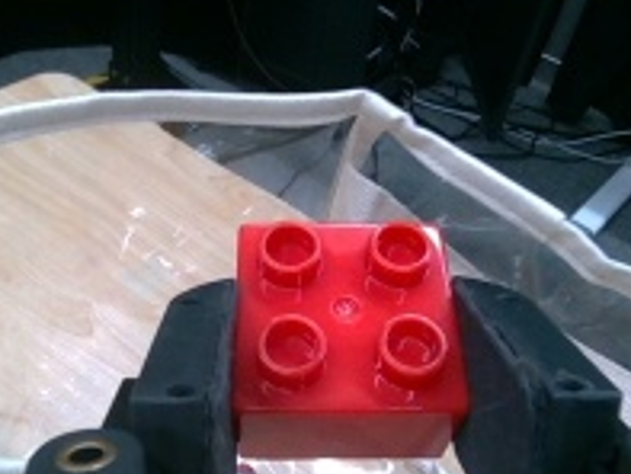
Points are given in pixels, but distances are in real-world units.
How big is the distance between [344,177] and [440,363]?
167 mm

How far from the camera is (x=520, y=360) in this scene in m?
0.08

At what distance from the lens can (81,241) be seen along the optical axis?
45.0 cm

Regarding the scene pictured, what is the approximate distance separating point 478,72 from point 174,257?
156.8 cm

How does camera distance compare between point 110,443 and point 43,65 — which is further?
point 43,65

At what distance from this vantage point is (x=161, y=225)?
0.48m

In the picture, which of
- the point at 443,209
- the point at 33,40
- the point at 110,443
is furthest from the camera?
the point at 33,40

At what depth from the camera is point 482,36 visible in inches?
73.45

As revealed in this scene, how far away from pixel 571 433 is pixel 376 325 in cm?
3.5

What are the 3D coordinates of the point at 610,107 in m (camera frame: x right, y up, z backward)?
(0.827, 0.362, -2.022)

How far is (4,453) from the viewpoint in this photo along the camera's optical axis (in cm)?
32.9

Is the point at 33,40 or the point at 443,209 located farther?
the point at 33,40

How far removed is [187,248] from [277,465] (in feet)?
0.56

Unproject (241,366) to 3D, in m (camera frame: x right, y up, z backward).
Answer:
(-0.010, -0.018, -0.096)

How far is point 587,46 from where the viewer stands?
1.94 metres

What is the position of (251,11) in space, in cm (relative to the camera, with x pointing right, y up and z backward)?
(-14.5, 49.9, -158.1)

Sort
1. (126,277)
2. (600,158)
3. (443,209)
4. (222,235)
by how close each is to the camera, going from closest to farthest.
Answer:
(443,209)
(126,277)
(222,235)
(600,158)

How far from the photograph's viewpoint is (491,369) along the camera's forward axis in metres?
0.09

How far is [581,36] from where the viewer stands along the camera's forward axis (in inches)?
76.27

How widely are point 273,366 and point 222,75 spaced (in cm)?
167.0

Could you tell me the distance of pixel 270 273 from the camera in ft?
0.35

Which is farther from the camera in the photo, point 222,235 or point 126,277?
point 222,235
